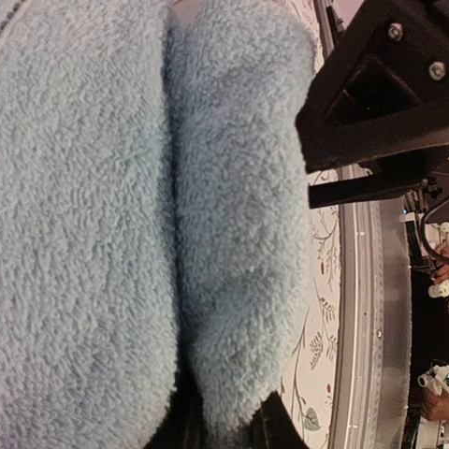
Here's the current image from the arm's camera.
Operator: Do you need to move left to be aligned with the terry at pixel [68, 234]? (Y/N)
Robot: Y
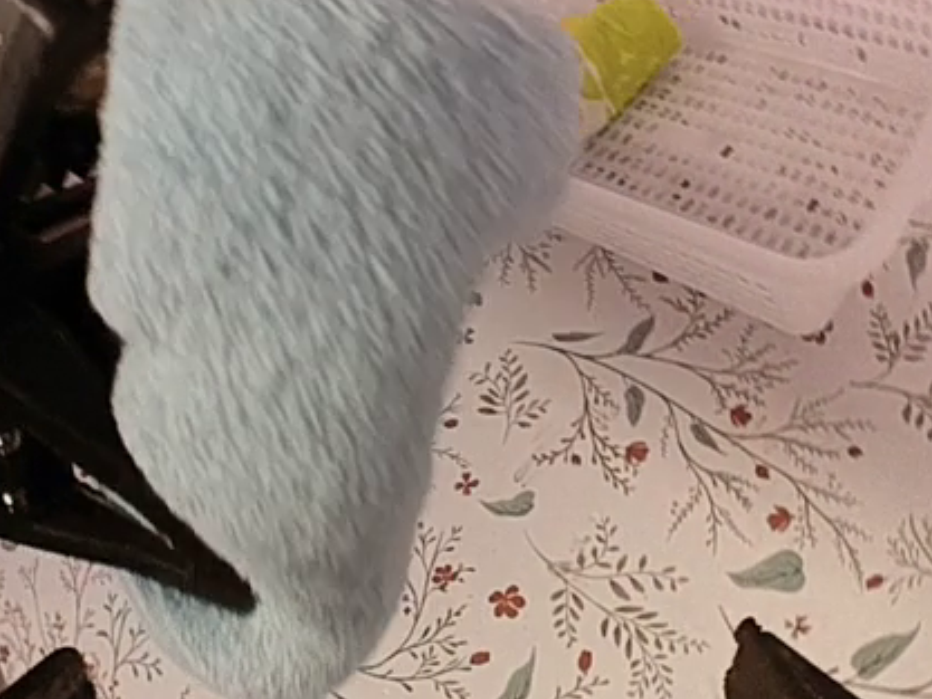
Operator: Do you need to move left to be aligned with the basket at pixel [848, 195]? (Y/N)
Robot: N
